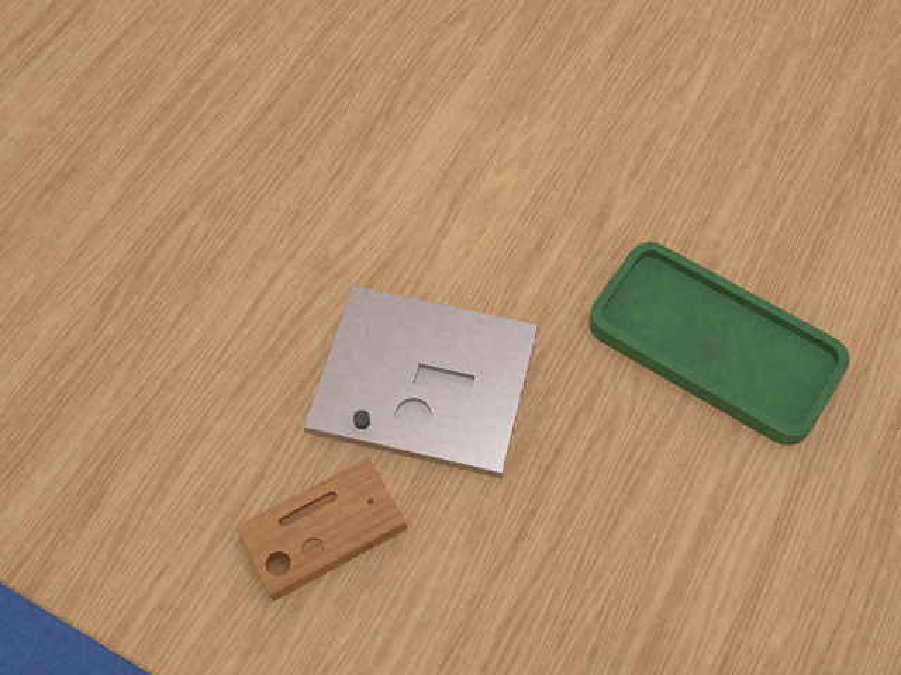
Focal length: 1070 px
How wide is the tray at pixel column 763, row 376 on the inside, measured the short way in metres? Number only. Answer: 0.075
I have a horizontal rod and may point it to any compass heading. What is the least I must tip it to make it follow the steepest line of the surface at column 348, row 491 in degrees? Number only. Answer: 0
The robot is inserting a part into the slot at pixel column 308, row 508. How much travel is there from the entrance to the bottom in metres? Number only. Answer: 0.006
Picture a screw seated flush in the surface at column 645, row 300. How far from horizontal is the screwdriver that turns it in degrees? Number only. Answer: 90
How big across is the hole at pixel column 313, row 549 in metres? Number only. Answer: 0.015
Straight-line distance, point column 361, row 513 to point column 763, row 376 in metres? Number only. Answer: 0.303
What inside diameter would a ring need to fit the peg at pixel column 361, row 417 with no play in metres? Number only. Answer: 0.012
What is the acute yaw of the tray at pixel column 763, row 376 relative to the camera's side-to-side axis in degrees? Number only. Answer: 35
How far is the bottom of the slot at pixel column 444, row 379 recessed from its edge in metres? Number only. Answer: 0.007
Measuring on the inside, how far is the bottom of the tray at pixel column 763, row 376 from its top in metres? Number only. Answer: 0.009
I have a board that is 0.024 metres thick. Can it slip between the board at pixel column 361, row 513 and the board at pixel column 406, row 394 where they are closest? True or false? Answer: false
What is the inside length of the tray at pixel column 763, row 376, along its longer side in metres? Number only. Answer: 0.162
